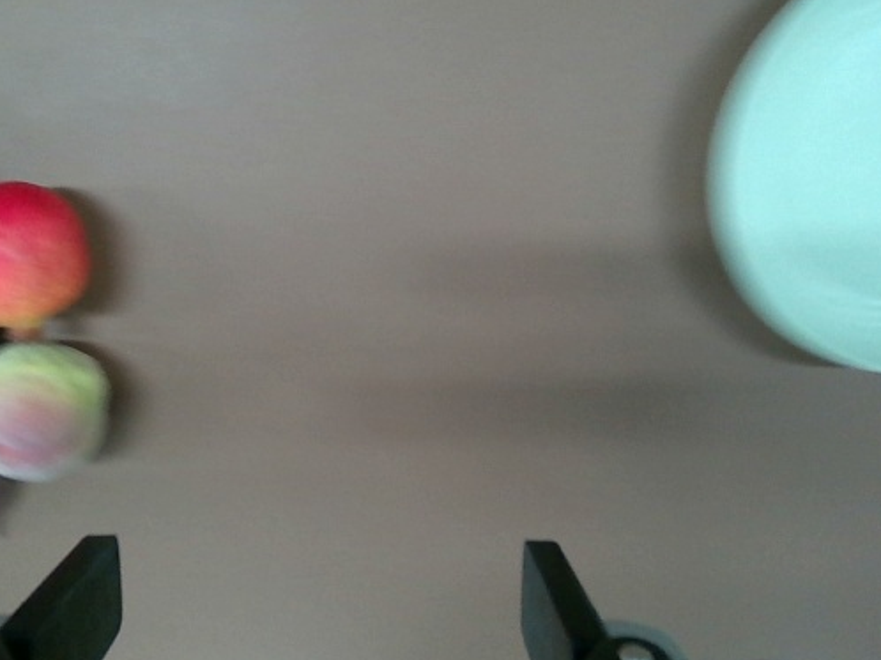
Looking through the wrist camera, do I go up or down to face the plate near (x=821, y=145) head-on? Reply in plain English. The gripper, to aim squarely at the plate, must move in the image up.
Determine the left-right offset of the red fruit near (x=4, y=243) from the fingertips. Reply in plain English. The sideways correction needed to align the end effector with the red fruit near (x=4, y=243) is 0.17 meters left.
How far past the fingertips, in the pointing direction, is the plate? Reply in plain English. Looking down the gripper's axis, the fingertips are behind the plate by 0.20 meters.
